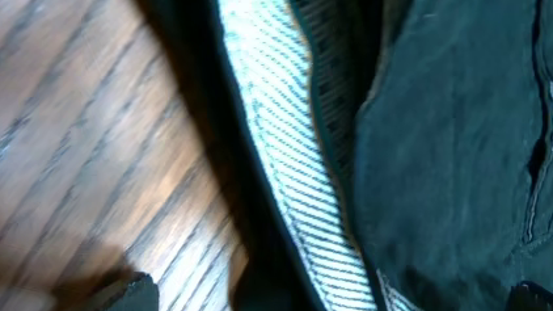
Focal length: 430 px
Let me know the depth of point (119, 137). I need it in centimeters. Return JSON. -> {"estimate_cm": 9.3}
the depth at point (74, 134)? I need it in centimeters. Return JSON. -> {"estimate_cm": 8.9}
Quick one: depth of point (70, 165)? I need it in centimeters. Return JSON. -> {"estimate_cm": 8.9}
which of point (336, 236) and point (38, 143) does the camera see from farther away
Return JSON. -> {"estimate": "point (336, 236)"}
Camera-to-point (108, 255) range? I need it in centimeters. Return JSON. -> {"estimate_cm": 9.7}
Distance from camera to point (552, 310): does it exceed 20 cm? Return JSON. -> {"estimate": false}
